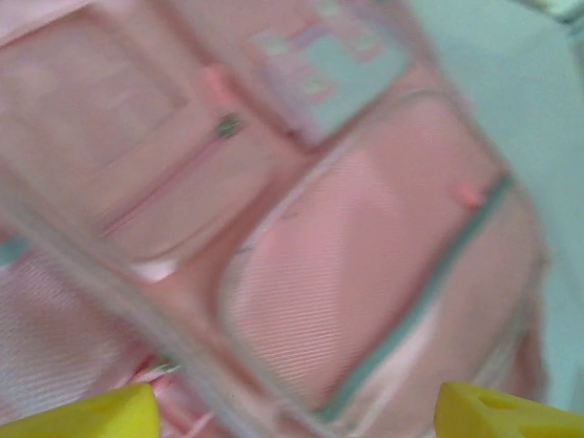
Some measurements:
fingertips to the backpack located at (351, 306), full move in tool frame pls right: 1.2 in, down: 2.2 in, forward: 4.8 in
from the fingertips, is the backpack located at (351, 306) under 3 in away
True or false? false
